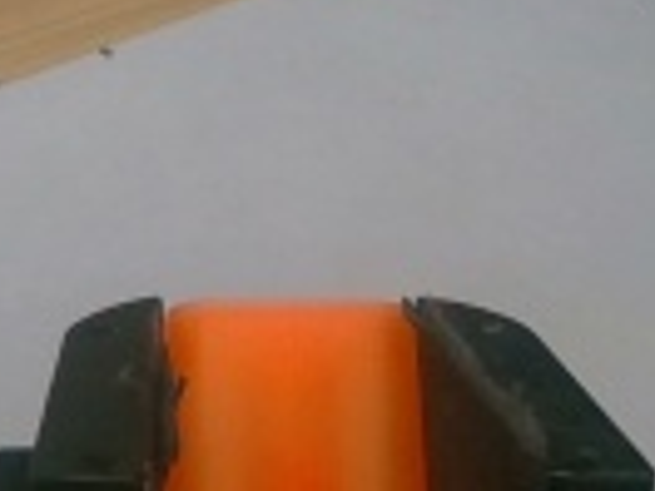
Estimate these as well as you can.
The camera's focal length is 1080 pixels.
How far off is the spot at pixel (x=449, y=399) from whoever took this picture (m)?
About 0.093 m.

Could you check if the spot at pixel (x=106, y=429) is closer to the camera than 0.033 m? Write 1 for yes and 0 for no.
0

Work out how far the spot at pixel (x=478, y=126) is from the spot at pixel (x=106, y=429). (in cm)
About 28.2 cm.

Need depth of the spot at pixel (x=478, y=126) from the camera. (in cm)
About 35.2 cm.

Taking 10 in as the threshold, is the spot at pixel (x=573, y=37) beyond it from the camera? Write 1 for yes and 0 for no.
1

